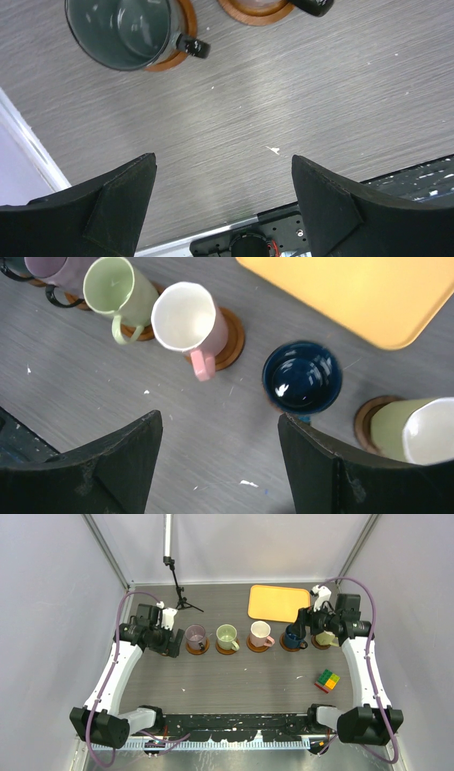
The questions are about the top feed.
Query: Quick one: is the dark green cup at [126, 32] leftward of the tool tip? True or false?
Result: True.
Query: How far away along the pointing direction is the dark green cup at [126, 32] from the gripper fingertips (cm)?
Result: Looks like 18.0 centimetres.
